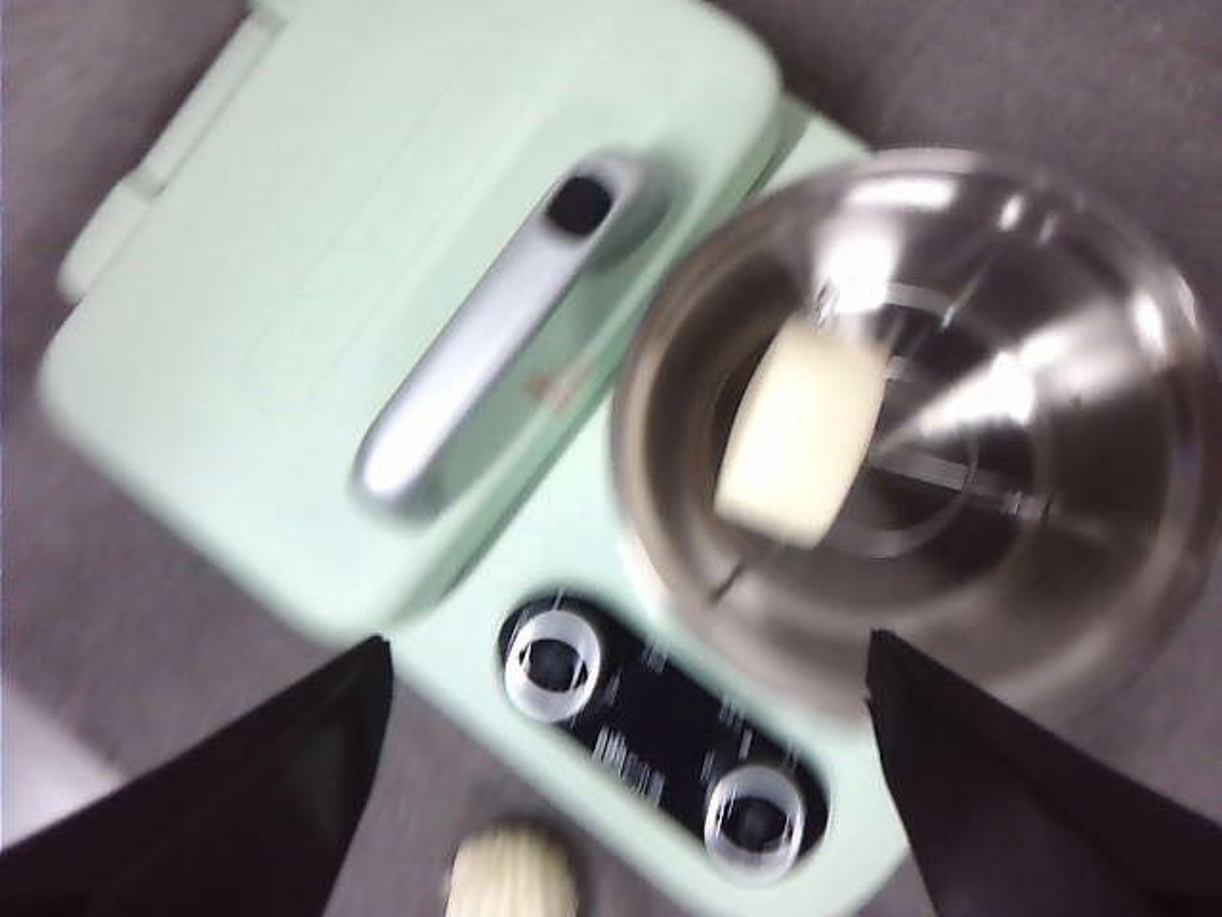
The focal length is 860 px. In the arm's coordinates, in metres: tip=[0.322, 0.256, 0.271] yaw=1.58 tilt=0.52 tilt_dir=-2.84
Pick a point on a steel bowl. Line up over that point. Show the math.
Steel bowl: pixel (1024, 530)
Spot straight below the gripper: (693, 615)
Error right in the picture ≈ 0.092 m
Error up in the picture ≈ 0.024 m
Picture right, in the arm's axes = (cos(yaw), sin(yaw)) = (cos(1.58), sin(1.58)) = (-0.009, 1.000)
Picture up, in the arm's axes = (-sin(yaw), cos(yaw)) = (-1.000, -0.009)
Move = error right * picture right + error up * picture up = 0.092 * (-0.009, 1.000) + 0.024 * (-1.000, -0.009) = (-0.025, 0.092) m
Goal = tip + move = (0.322, 0.256) + (-0.025, 0.092) = (0.297, 0.348) m
Length of the move = sqrt((-0.025)^2 + 0.092^2) = 0.095 m
Lined up already (within 0.02 m)? 0.095 >= 0.02, so no
